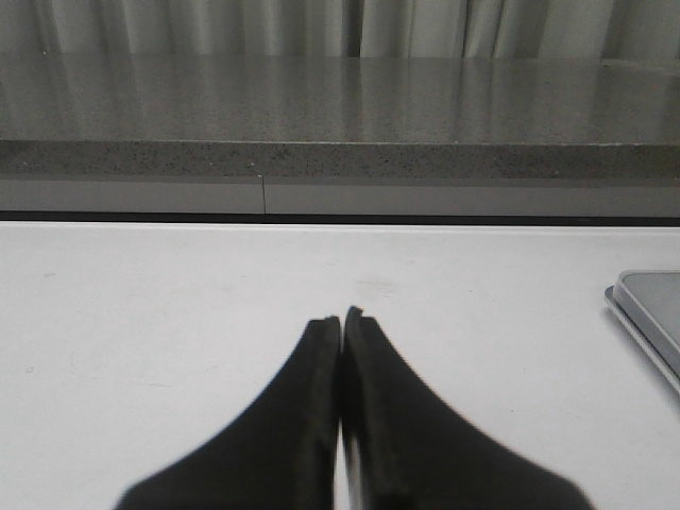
[request] Which one is more in the foreground, pixel <39, 356> or pixel <317, 342>?
[reply] pixel <317, 342>
[request] Which one is more in the foreground, pixel <424, 20> or pixel <128, 394>?
[reply] pixel <128, 394>
[request] Which one is more in the foreground, pixel <576, 386> or pixel <276, 289>?
[reply] pixel <576, 386>
[request] Distance of pixel <198, 335> from the lens?
[reply] 409 mm
[request] If I drew a straight line from pixel <317, 342> to pixel <128, 394>, how long would it be?
[reply] 291 mm
